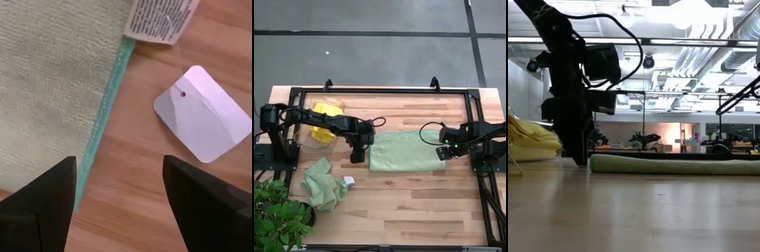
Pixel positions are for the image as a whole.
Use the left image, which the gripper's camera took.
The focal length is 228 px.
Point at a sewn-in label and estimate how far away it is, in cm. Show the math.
Position in the image: (159, 17)
Edge pixels: (126, 22), (188, 22)
Span in the image = 188 − 126 = 62 px
Real span ≈ 3.1 cm
Distance from the camera = focal length × real span / span in the image = 228 × 3.1 / 62 = 11.4 cm
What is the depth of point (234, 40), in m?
0.112
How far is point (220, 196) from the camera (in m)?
0.065
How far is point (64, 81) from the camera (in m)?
0.133
